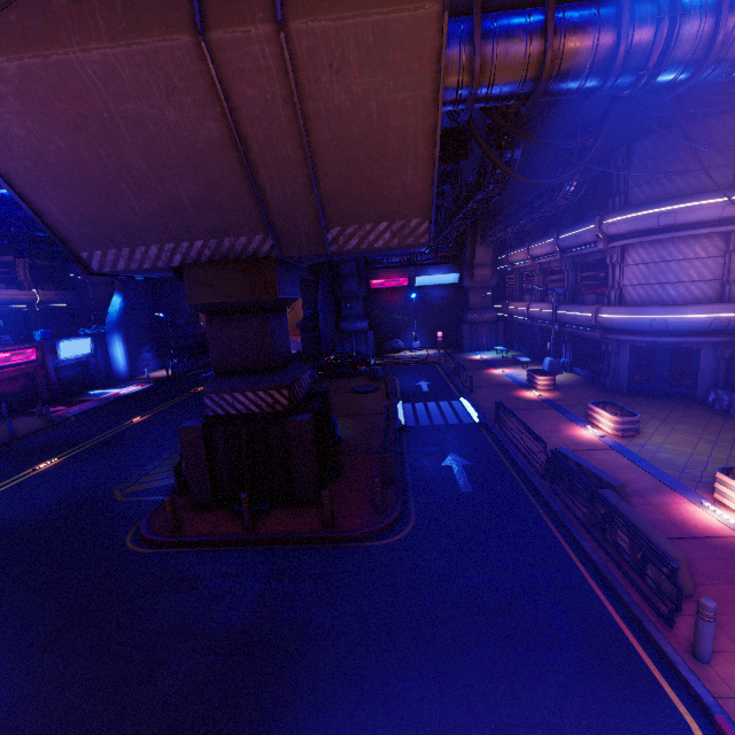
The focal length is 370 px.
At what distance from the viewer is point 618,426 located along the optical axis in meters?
14.3

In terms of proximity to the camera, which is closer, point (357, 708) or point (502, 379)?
point (357, 708)

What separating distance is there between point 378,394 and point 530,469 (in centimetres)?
1204

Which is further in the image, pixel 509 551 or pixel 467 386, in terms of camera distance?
pixel 467 386

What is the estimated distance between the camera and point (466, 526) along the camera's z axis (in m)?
9.97

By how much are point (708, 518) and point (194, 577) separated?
12.8 meters

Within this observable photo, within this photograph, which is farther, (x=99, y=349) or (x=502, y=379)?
(x=99, y=349)

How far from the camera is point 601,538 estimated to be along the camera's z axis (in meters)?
8.85

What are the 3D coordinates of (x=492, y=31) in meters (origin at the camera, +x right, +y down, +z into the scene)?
(2.70, -7.28, 7.96)

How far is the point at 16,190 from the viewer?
8766 mm

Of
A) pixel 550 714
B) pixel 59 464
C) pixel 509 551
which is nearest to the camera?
pixel 550 714

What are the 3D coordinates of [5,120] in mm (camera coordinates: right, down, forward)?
(-7437, -5080, 7543)

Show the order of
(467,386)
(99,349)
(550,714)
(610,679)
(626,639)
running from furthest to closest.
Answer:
(99,349)
(467,386)
(626,639)
(610,679)
(550,714)

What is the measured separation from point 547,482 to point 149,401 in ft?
87.1

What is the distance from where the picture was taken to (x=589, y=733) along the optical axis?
521 centimetres

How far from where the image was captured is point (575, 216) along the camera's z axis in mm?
23078

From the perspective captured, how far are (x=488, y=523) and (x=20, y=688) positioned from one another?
401 inches

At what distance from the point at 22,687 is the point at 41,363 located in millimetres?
29951

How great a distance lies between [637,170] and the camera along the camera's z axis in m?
17.5

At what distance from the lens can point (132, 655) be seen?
694cm

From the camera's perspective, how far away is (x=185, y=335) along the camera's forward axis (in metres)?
40.1

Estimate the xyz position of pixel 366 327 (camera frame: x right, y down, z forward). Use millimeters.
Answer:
(-58, -4016, 37250)

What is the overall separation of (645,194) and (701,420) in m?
10.6
